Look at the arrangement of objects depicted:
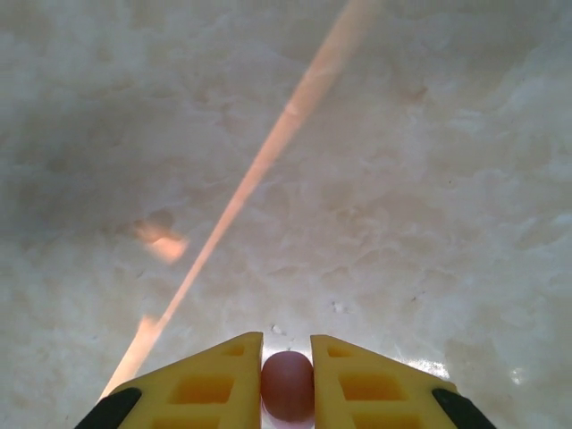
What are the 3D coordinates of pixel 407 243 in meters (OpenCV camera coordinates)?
(0.081, 0.017, 0.236)

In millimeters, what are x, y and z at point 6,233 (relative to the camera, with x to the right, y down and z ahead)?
(-271, 15, 337)

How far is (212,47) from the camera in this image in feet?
0.848

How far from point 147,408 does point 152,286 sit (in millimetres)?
257

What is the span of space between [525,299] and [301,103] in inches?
7.66

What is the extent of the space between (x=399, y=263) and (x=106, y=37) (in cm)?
28.7

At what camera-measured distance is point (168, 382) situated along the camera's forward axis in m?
0.067

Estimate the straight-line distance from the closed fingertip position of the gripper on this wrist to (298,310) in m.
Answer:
0.173

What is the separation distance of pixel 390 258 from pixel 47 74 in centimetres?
32.3

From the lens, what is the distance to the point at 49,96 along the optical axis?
0.304m

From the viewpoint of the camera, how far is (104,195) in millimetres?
300

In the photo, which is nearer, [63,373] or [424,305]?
[424,305]

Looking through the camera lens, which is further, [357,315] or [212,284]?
[212,284]

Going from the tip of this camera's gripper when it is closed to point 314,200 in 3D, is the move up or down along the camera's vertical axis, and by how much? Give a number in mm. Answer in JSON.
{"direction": "up", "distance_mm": 48}

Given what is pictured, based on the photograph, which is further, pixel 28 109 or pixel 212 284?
pixel 28 109

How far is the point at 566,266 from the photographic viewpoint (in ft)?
0.695

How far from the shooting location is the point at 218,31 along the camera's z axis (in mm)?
256

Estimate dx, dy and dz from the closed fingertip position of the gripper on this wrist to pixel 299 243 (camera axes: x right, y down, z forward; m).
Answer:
(0.009, -0.017, 0.163)

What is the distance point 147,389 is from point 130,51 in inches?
11.29

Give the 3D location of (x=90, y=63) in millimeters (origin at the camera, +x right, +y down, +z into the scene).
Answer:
(-162, -128, 289)

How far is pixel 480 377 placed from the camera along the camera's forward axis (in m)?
0.232

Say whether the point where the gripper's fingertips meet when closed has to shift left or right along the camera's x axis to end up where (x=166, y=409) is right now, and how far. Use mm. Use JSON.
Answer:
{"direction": "left", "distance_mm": 21}

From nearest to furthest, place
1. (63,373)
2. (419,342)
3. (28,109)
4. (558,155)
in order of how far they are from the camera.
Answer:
(558,155), (419,342), (28,109), (63,373)

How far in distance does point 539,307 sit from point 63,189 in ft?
1.242

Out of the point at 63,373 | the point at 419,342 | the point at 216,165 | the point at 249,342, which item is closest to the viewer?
the point at 249,342

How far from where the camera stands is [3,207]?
0.334 meters

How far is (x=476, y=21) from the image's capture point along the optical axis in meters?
0.211
